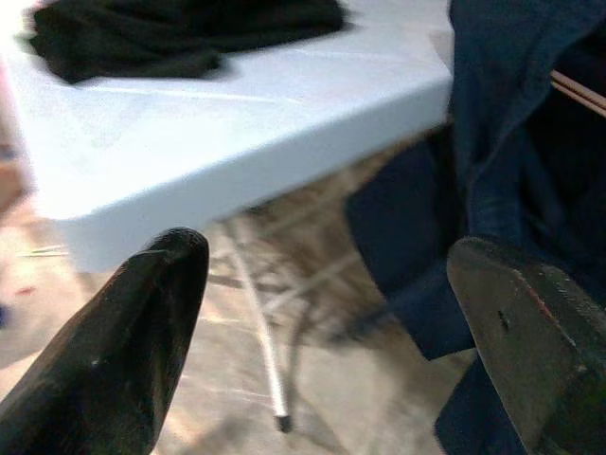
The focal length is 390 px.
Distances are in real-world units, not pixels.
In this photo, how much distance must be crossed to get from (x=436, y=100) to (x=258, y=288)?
33.65 inches

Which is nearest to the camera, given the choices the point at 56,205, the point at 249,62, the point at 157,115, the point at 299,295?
the point at 56,205

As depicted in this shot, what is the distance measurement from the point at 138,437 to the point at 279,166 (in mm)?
225

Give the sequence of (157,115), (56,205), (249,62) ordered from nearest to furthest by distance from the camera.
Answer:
(56,205) → (157,115) → (249,62)

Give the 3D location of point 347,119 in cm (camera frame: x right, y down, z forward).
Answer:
(3.1, -8.1, 29.3)

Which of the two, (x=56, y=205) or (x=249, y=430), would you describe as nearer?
(x=56, y=205)

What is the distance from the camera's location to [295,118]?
275mm

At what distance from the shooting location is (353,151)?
0.310 m

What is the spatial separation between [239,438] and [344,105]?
2.564ft

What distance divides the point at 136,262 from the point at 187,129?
21.3 cm

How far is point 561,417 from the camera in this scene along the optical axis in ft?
0.206

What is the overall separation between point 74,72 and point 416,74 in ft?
0.896

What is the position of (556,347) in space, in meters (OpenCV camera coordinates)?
(0.041, 0.020, 0.063)

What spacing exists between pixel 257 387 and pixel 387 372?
0.305 meters

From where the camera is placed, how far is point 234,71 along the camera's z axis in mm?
325

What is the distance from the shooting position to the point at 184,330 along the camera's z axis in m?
0.083

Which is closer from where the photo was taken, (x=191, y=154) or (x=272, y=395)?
(x=191, y=154)

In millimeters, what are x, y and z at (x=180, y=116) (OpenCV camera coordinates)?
(-91, -79, 276)

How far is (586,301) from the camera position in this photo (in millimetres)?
64

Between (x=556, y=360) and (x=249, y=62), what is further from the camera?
(x=249, y=62)

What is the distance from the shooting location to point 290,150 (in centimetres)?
27.6

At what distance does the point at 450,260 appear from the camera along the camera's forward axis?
0.329 ft

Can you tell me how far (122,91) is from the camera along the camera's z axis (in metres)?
0.300
